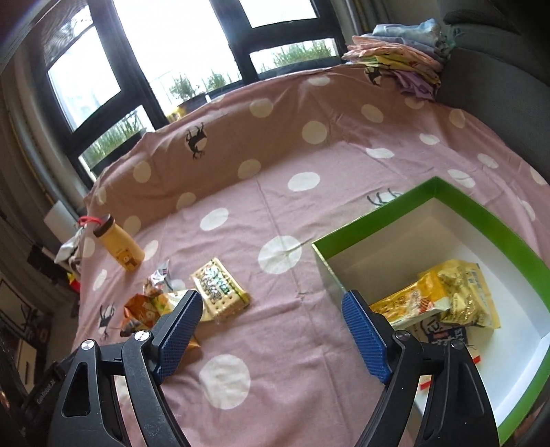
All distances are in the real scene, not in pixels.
**Tell me how far it is between the spot at (239, 68) and the spot at (364, 320).**
49.9 inches

**what is distance of the spot at (424, 147) to the camera**
15.4 inches

**Camera-to-spot at (239, 68) range?**
34.9 inches

**What's the distance from my viewpoint to the spot at (267, 104)?**
19.9 inches

**depth from camera for the spot at (199, 406)**
6.9 inches

**Which is farther out, the spot at (364, 320) or the spot at (313, 73)?**
the spot at (313, 73)

